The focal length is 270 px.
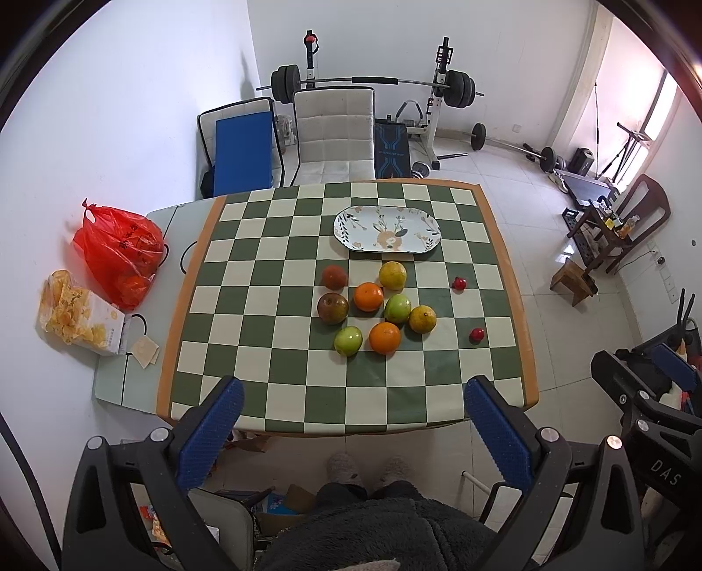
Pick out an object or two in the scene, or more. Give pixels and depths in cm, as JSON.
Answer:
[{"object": "dark brown-green apple", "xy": [332, 309], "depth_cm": 53.3}, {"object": "yellow citrus", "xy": [393, 274], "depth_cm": 56.7}, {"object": "oval plate", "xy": [352, 220], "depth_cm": 69.1}, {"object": "green apple", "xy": [397, 309], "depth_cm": 53.4}, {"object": "white padded chair", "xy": [334, 131], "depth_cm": 117.5}, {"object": "table", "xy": [529, 383], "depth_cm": 49.6}]

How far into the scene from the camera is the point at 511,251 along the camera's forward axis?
1.567 metres

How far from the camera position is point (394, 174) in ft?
5.512

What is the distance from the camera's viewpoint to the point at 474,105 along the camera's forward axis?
1865 millimetres

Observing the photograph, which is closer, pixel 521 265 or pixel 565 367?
pixel 565 367

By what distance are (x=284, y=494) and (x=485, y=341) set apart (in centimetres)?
106.4

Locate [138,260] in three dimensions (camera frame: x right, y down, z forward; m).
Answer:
(-0.583, -0.103, 0.557)

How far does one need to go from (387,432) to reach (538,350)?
124.7cm

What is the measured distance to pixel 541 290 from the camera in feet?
4.689

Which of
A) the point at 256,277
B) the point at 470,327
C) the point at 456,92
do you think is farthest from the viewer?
the point at 456,92

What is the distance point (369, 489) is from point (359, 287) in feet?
3.106

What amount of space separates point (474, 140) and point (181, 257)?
2590 millimetres

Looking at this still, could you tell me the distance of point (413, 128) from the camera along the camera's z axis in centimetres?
201.2

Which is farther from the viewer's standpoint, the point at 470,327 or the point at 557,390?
the point at 557,390

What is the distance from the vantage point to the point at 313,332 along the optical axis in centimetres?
56.1

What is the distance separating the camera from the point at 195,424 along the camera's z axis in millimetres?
77

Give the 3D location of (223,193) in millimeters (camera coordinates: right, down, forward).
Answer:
(-620, -499, 1113)

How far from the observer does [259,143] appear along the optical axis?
106.2cm
